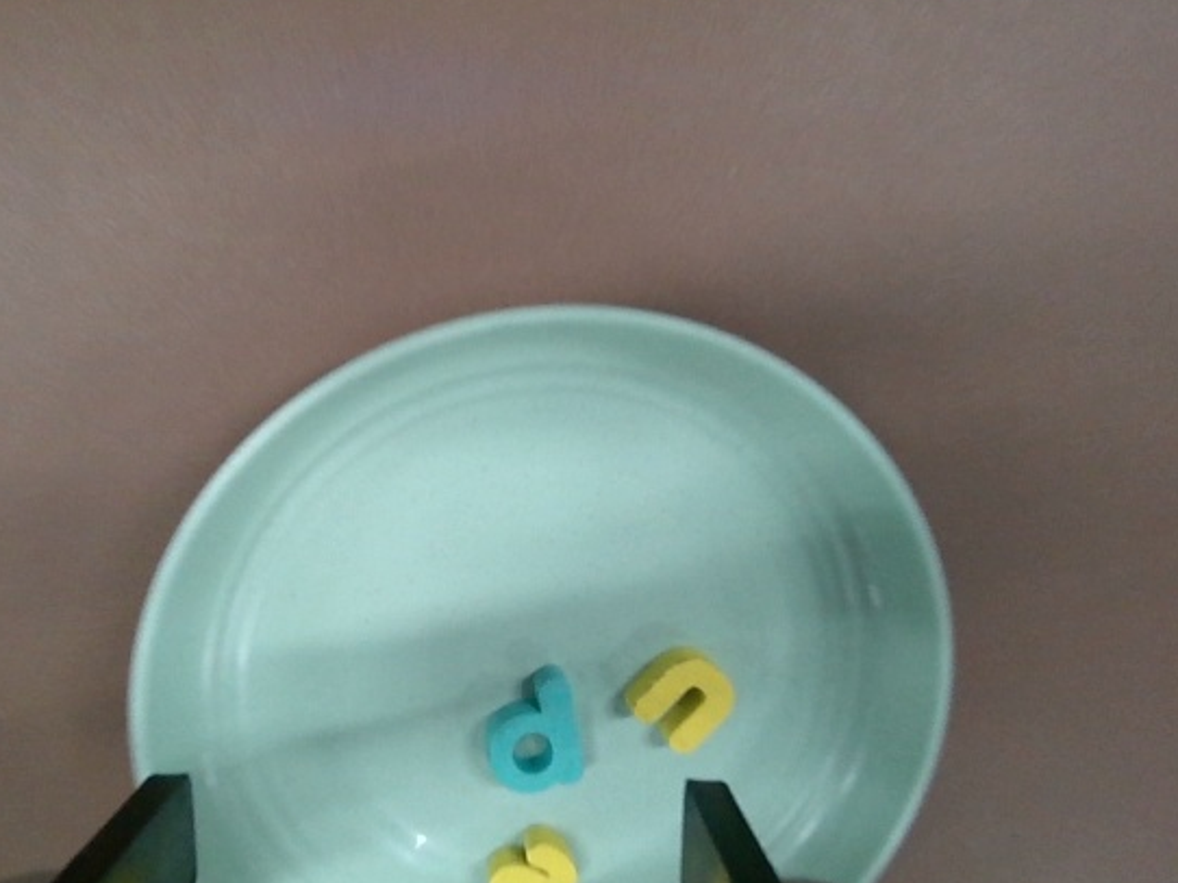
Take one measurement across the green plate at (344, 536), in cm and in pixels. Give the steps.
Physical size: about 19.4 cm
Edges: (133, 658), (950, 658)
Size in the image = 950 - 133 = 817 px
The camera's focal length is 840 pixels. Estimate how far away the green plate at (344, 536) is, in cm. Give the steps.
Depth = focal length * physical size / size in the image = 840 * 19.4 / 817 = 19.9 cm
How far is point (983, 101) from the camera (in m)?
0.202
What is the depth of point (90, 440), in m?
0.201
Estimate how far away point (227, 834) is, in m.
0.210
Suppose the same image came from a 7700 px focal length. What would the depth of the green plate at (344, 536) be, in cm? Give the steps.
Depth = focal length * physical size / size in the image = 7700 * 19.4 / 817 = 182.8 cm
